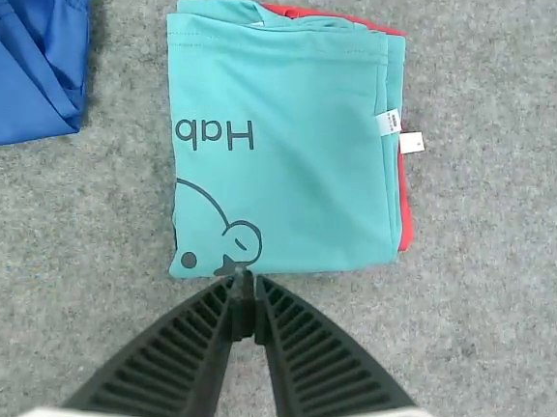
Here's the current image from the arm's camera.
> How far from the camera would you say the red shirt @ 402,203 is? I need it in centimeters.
29.6 centimeters
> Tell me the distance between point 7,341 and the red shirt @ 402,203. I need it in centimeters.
26.4 centimeters
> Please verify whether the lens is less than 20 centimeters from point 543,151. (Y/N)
N
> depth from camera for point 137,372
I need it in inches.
3.5 inches
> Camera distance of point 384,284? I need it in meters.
0.327 meters
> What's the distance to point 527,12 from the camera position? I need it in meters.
0.373 meters
